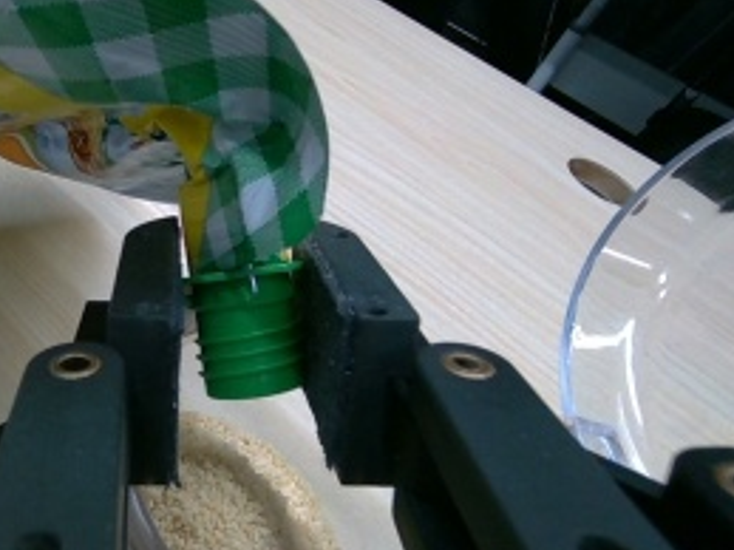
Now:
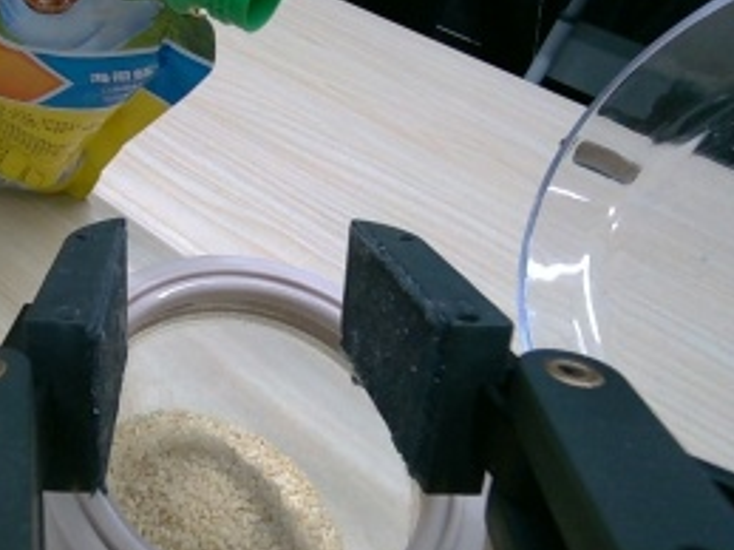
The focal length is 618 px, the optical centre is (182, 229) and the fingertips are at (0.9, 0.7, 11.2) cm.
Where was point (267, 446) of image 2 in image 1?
[274, 454]
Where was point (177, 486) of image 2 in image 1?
[191, 494]
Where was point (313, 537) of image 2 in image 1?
out of view
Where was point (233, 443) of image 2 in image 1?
[243, 450]
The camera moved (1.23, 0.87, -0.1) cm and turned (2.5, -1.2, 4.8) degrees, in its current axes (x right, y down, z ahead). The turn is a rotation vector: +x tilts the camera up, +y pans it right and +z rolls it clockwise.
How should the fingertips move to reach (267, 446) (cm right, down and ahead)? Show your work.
Same point in image 1: (274, 454)
Lens distortion: small
Without the rotation = (274, 454) rotated by (-2.5, 1.2, -4.8) degrees = (309, 477)
Disparity in x = 309 - 267 = 42 px
Pixels from centre = 309 - 182 = 127 px
Depth = (focal length × move right - pixels from centre × move ahead) / disparity = (618 × 1.23 - 127 × (-0.1)) / 42 = (760.14 - (-12.7)) / 42 = 772.84 / 42 = 18.4 cm
Right of the camera = (x - centre x) × depth / focal length = (267 - 182) × 18.4 / 618 = 2.5 cm
Down from the camera = (y - centre y) × depth / focal length = (446 - 229) × 18.4 / 618 = 6.5 cm
From the fingertips = (right, down, depth) - fingertips = (2.5, 6.5, 18.4) - (0.9, 0.7, 11.2) = (1.6, 5.8, 7.2) cm
Between the fingers? no
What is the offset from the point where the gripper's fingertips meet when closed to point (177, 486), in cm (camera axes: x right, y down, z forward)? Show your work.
Same point in image 1: (191, 494)
Lens distortion: small
Without the rotation = (191, 494) rotated by (-2.5, 1.2, -4.8) degrees = (228, 525)
Disparity in x = 228 - 177 = 51 px
Pixels from centre = 228 - 182 = 46 px
Depth = (focal length × move right - pixels from centre × move ahead) / disparity = (618 × 1.23 - 46 × (-0.1)) / 51 = (760.14 - (-4.6)) / 51 = 764.74 / 51 = 15.0 cm
Right of the camera = (x - centre x) × depth / focal length = (177 - 182) × 15.0 / 618 = -0.1 cm
Down from the camera = (y - centre y) × depth / focal length = (486 - 229) × 15.0 / 618 = 6.2 cm
From the fingertips = (right, down, depth) - fingertips = (-0.1, 6.2, 15.0) - (0.9, 0.7, 11.2) = (-1.0, 5.5, 3.8) cm
Between the fingers? no
